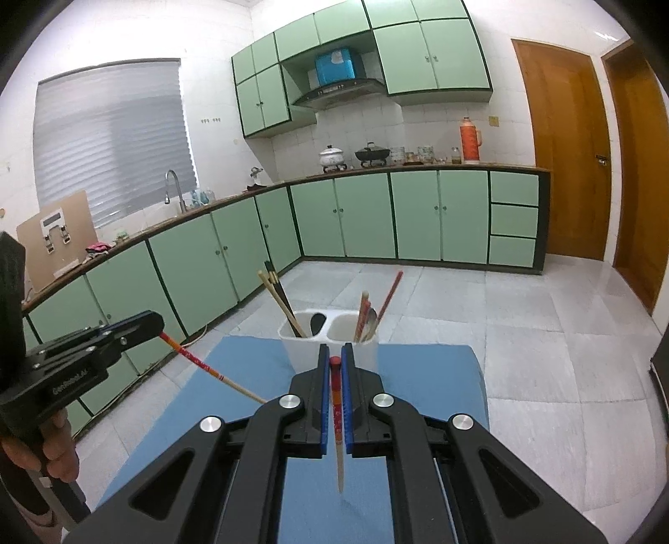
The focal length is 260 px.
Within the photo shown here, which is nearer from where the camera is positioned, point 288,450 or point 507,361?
point 288,450

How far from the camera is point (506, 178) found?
1.319m

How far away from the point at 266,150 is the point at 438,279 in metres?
2.262

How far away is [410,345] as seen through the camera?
48.5cm

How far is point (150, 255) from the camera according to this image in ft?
3.893

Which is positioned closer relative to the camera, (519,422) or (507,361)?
(519,422)

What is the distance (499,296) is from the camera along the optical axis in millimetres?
1385

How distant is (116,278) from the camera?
3.300ft

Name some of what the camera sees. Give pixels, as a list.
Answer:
- window blind [113, 138]
- brown board [54, 239]

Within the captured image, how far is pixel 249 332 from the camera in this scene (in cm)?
152.5

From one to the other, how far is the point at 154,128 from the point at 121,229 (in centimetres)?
87.7

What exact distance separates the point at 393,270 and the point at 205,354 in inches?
57.83

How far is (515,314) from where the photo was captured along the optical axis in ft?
3.948

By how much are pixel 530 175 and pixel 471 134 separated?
0.497 m

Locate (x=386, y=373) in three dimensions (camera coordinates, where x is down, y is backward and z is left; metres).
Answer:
(0.158, -0.432, -0.093)

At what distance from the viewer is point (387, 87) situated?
1.456m

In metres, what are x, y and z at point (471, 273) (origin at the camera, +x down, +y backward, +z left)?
(-0.086, -1.707, -1.005)

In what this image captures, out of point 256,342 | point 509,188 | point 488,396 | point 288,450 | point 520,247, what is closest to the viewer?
point 288,450
